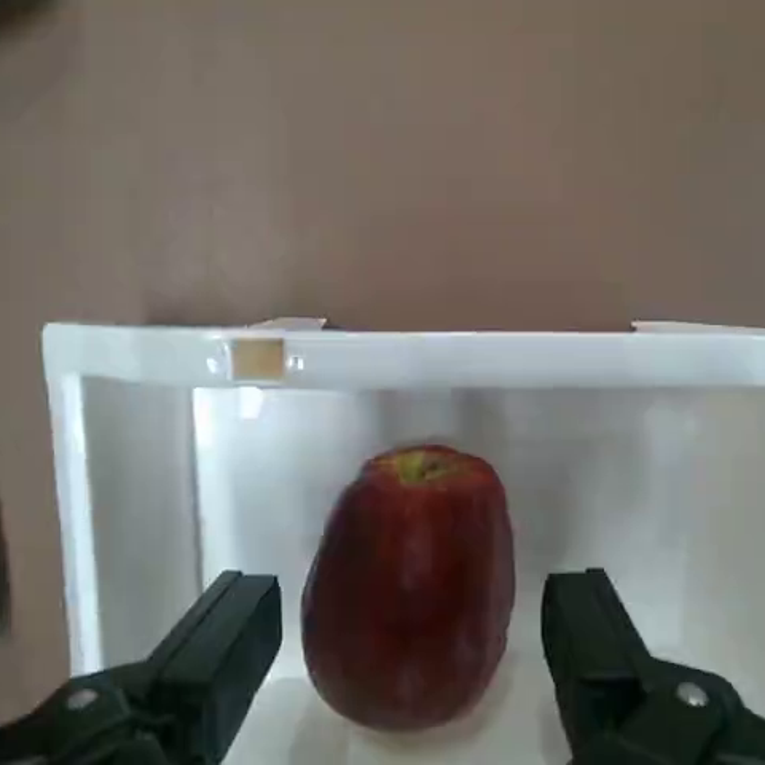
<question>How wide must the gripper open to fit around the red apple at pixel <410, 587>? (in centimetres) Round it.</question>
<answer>Looks like 7 centimetres.</answer>
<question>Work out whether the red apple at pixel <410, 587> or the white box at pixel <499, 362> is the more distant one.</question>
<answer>The red apple is further.</answer>
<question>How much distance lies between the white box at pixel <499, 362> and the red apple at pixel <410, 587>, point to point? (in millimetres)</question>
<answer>Around 81 millimetres.</answer>
